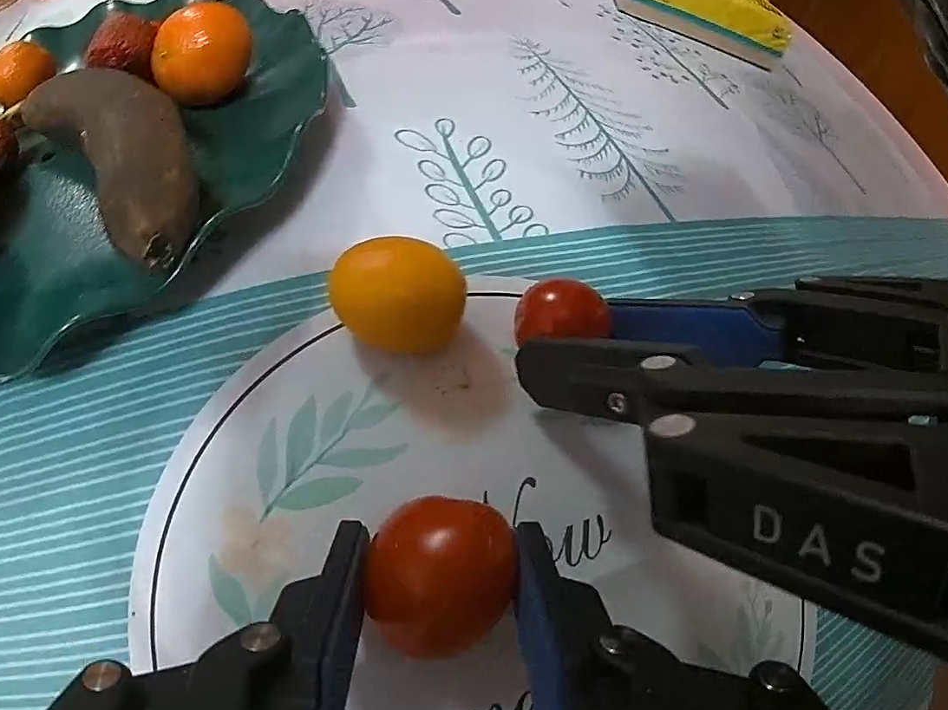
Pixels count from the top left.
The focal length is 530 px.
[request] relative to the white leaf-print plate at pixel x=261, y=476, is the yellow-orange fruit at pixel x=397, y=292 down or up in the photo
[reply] up
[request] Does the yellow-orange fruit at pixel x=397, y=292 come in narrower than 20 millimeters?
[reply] no
